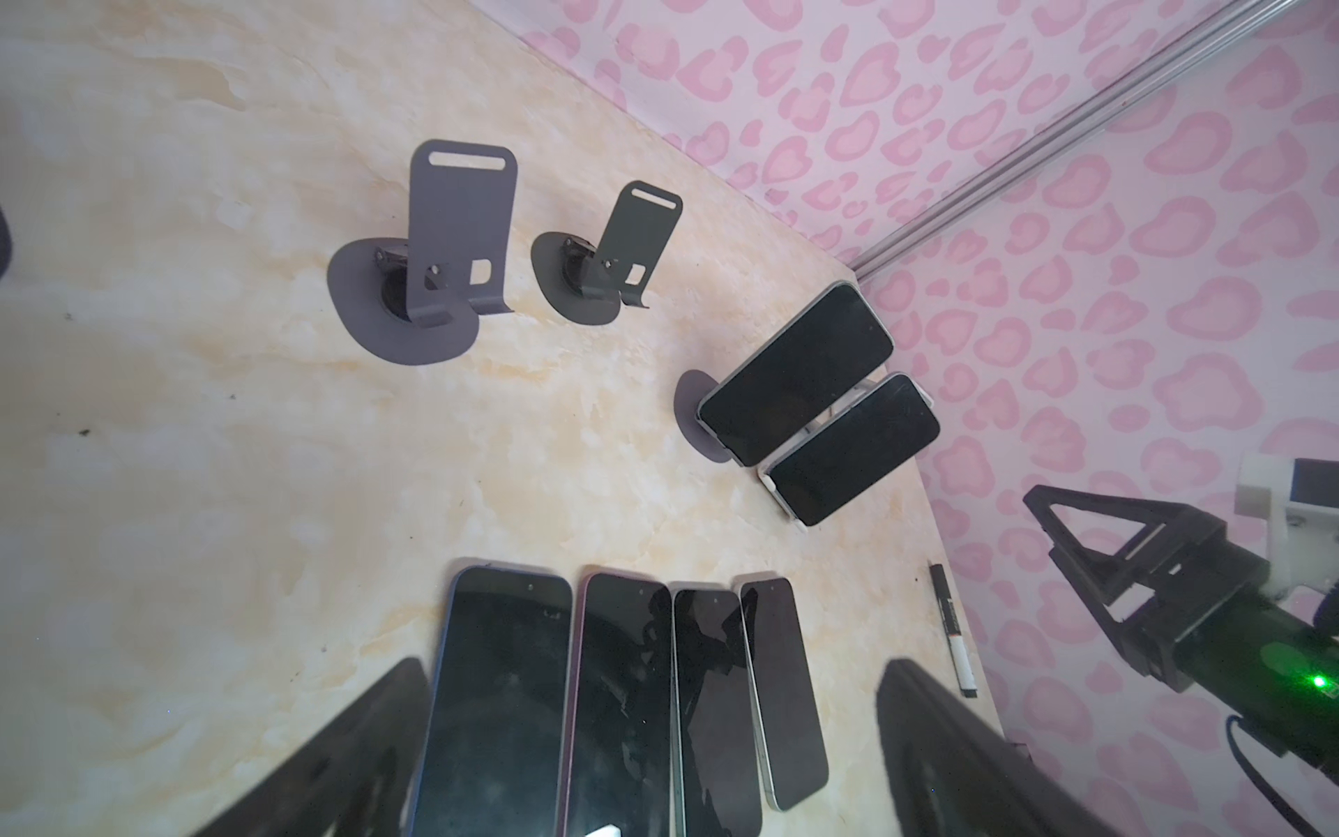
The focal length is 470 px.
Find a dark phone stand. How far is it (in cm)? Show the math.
Pixel: (411, 300)
Edges: (415, 364), (426, 141)
Size in pixels = √((426 - 415)² + (364 - 141)²) = 223 px
Physical size ≈ 12.3 cm
Distance = focal length · physical size / size in pixels = 470 · 12.3 / 223 = 25.9 cm
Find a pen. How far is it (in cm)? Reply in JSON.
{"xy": [936, 568], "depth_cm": 62.1}
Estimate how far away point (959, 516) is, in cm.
72.9
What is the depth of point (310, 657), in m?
0.21
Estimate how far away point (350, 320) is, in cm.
26.6
